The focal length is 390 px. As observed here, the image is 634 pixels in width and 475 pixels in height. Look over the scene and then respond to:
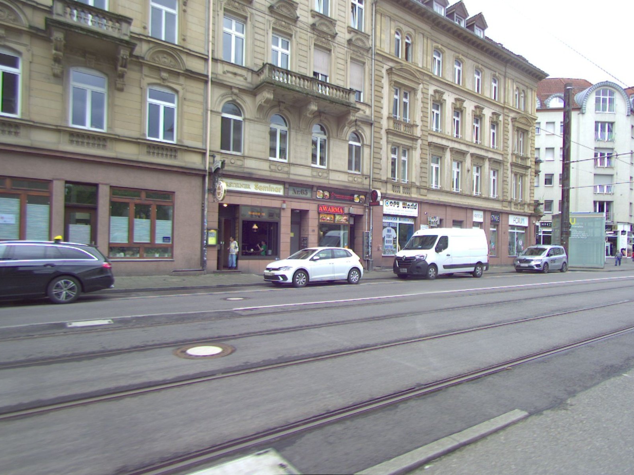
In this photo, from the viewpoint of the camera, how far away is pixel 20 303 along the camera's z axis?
9.03 m

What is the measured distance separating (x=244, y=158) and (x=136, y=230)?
5.53 meters

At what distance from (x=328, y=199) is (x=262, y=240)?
13.2 ft

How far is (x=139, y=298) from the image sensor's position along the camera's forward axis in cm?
983

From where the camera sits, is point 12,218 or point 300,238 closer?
point 12,218

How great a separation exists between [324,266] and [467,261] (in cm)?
883

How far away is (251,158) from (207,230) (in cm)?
384

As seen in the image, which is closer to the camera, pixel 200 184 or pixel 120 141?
pixel 120 141

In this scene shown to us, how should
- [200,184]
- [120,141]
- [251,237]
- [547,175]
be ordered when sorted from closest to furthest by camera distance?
[120,141], [200,184], [251,237], [547,175]

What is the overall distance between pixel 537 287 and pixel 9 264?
15.2 m

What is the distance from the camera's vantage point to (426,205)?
82.2 ft

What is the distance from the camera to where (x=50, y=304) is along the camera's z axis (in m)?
8.95

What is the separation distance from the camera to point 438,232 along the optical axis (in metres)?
18.5

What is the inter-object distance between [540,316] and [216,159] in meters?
12.7

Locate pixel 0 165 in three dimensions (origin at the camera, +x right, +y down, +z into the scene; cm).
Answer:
(-1032, -226, 1297)

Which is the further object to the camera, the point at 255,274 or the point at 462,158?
the point at 462,158

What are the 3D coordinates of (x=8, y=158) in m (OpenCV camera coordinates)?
(-10.14, -2.50, 13.07)

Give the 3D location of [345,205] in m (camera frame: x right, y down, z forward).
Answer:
(1.57, -1.67, 21.22)

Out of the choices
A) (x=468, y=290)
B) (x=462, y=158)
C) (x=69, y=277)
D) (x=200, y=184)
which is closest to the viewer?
(x=69, y=277)

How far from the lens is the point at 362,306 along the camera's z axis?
28.1 ft

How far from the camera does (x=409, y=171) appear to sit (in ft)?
79.2

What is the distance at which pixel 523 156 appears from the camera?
3197 centimetres

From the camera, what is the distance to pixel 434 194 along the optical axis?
1012 inches
